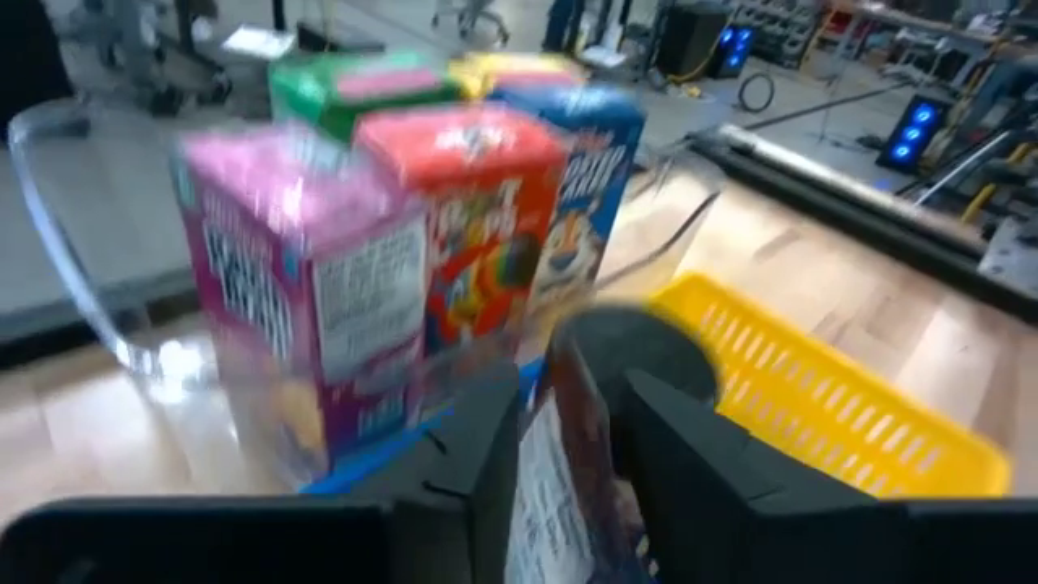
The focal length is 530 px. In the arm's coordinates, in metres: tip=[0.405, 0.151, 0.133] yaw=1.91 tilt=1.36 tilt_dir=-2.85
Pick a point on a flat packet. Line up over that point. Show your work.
Flat packet: pixel (544, 487)
Where the gripper would land: (569, 395)
Gap right in the image ≈ -0.001 m
Gap up in the image ≈ -0.009 m
Image right, in the arm's axes = (cos(yaw), sin(yaw)) = (cos(1.91), sin(1.91)) = (-0.333, 0.943)
Image up, in the arm's axes = (-sin(yaw), cos(yaw)) = (-0.943, -0.333)
Move = gap right × image right + gap up × image up = -0.001 × (-0.333, 0.943) + (-0.009) × (-0.943, -0.333) = (0.009, 0.002) m
Target = tip + move = (0.405, 0.151) + (0.009, 0.002) = (0.414, 0.153) m
Distance to move = √(0.009² + 0.002²) = 0.009 m
Lined up before the move (within 0.02 m)? 0.009 < 0.02, so yes
